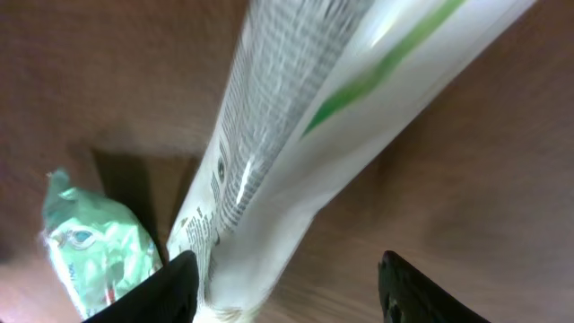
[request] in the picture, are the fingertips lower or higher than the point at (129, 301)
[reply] Higher
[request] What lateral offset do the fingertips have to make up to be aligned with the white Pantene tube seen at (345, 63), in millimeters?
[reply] Right by 16 millimeters
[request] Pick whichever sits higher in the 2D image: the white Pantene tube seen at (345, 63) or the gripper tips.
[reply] The white Pantene tube seen at (345, 63)
